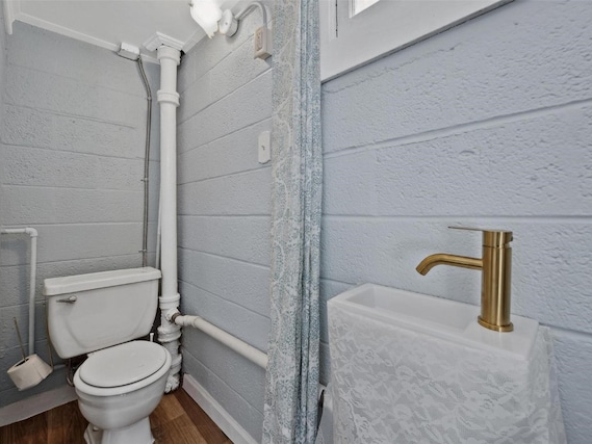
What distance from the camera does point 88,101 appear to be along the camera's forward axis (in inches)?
60.9

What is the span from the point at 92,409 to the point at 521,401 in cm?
136

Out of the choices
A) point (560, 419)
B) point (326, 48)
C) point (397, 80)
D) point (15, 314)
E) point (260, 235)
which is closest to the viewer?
point (560, 419)

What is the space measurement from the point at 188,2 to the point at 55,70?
2.76 feet

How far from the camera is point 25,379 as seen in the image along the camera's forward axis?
1.21m

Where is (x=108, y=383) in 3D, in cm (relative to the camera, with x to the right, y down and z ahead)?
(-74, 63, 106)

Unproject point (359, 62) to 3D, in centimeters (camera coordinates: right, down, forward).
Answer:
(17, -44, 77)

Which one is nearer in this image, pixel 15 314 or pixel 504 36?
pixel 504 36

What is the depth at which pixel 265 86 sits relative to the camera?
1.12 metres

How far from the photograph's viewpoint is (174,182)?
1.63 metres

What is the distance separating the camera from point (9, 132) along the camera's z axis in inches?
52.1

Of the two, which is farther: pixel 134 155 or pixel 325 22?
pixel 134 155

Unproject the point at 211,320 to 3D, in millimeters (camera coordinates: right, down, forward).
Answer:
(-444, 517, 1427)

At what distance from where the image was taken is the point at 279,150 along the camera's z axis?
2.74 ft

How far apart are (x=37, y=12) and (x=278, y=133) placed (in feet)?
5.06

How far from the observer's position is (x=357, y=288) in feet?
2.38

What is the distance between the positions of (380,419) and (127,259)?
168cm

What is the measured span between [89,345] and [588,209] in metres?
1.88

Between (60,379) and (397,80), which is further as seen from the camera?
(60,379)

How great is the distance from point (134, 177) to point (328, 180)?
54.8 inches

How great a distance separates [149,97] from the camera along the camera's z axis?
173cm

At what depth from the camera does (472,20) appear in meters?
0.61

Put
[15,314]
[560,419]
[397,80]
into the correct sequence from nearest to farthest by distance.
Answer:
1. [560,419]
2. [397,80]
3. [15,314]
